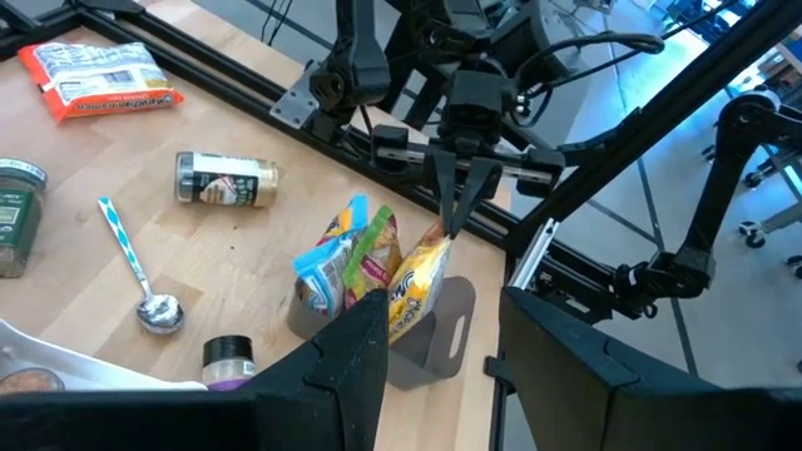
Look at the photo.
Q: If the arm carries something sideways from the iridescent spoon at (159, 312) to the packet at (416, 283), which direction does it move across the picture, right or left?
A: right
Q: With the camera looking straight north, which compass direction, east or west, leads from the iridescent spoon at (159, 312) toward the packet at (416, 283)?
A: east
